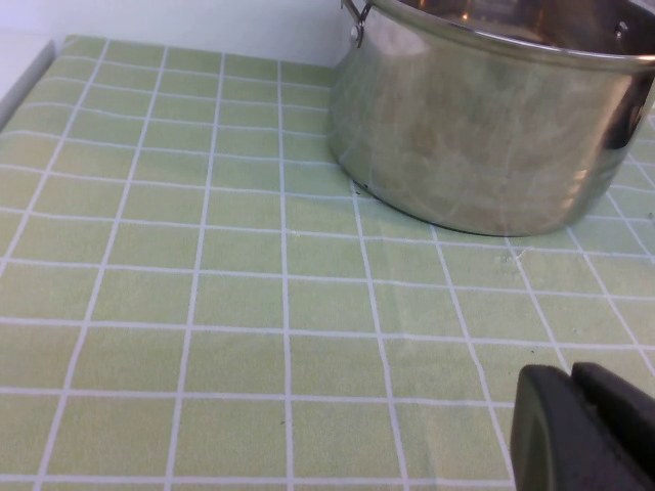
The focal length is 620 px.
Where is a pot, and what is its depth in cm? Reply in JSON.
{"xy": [487, 117], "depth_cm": 34.7}
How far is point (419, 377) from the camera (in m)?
0.31
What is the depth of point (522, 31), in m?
0.53
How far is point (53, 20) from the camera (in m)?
0.54
